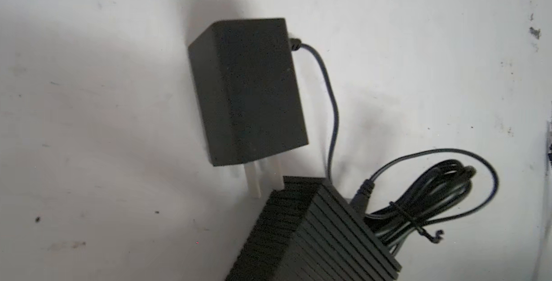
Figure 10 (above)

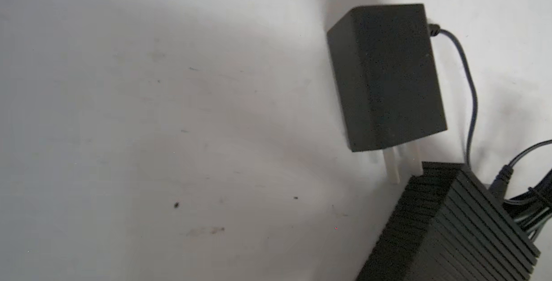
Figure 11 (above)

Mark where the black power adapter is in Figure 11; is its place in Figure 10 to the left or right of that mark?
left
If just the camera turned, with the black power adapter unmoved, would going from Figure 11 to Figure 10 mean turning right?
yes
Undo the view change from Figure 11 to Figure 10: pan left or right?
left
